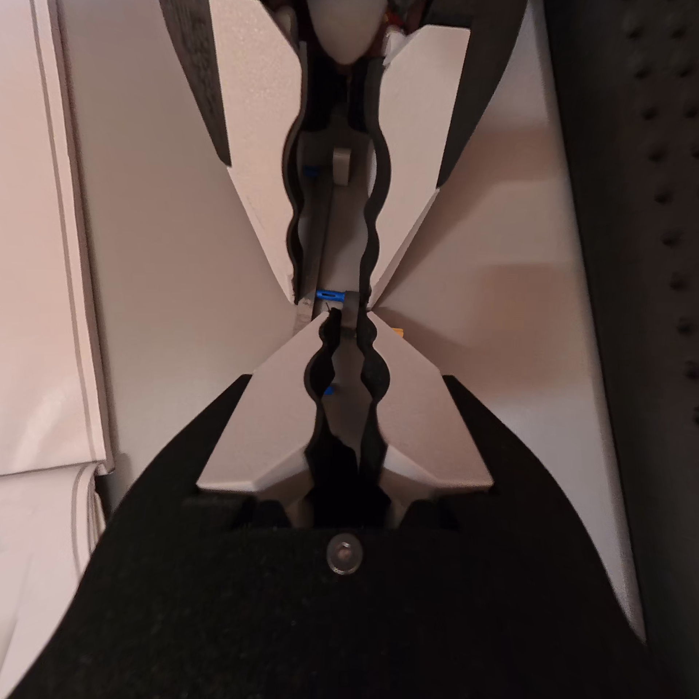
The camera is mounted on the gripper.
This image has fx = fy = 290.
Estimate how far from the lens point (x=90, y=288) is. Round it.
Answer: ~15 cm
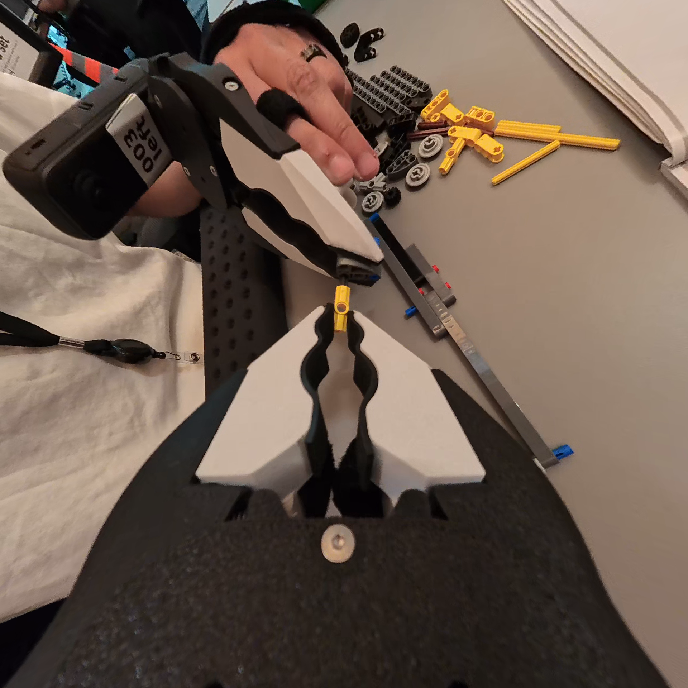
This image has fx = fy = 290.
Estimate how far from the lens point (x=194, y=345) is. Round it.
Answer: ~32 cm
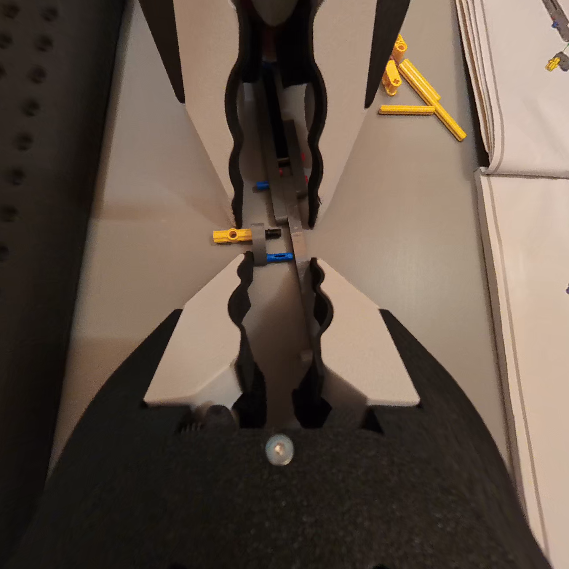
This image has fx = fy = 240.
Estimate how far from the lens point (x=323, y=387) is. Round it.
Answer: ~7 cm
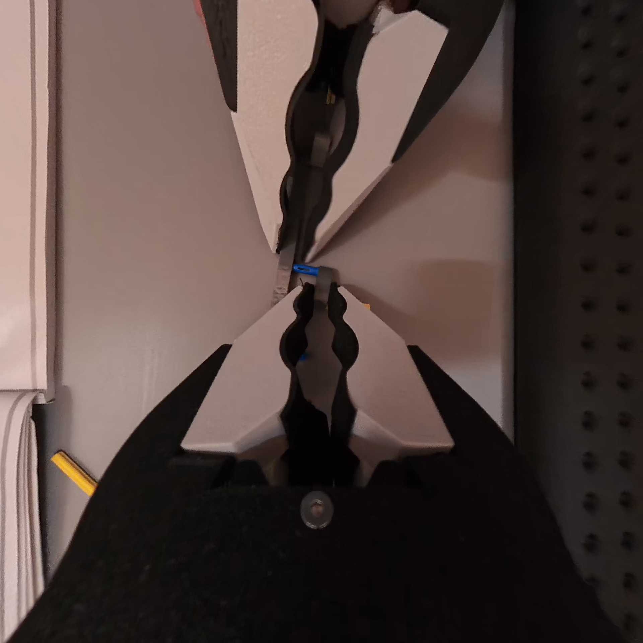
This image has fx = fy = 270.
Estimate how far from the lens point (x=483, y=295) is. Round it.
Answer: ~17 cm
